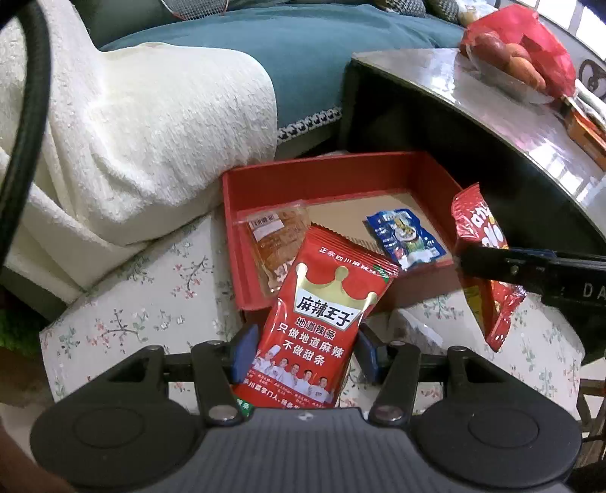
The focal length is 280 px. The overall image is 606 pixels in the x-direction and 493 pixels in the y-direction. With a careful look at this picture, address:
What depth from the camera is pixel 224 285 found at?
0.971 ft

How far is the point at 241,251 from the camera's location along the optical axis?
0.308m

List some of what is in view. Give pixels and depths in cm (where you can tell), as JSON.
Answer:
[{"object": "red spicy-strip packet", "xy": [326, 315], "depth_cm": 14.9}, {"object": "white blanket", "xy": [143, 125], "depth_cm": 21.2}, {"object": "glass table", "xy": [492, 99]}, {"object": "teal sofa", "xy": [303, 49], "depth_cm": 30.8}, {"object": "fruit bowl", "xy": [511, 65]}, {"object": "red box", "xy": [341, 175], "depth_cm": 36.0}]

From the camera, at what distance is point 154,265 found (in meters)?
0.302

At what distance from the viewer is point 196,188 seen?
0.277 meters

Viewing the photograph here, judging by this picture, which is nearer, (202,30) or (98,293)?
(98,293)

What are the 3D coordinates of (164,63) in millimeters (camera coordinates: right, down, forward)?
(-185, -260, 267)

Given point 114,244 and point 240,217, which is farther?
point 240,217

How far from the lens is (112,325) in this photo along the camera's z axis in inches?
9.99

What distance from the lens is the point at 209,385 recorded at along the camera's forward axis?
7.1cm

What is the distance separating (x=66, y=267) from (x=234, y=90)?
0.262m

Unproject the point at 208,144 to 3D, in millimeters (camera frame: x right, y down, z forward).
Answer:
(-99, -121, 258)

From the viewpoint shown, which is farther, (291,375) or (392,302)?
(392,302)

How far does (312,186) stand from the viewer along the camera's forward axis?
14.22 inches

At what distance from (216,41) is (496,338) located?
49.8cm

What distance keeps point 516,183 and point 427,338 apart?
0.746 ft

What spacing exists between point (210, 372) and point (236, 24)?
0.631 metres

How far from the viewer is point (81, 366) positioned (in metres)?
0.221
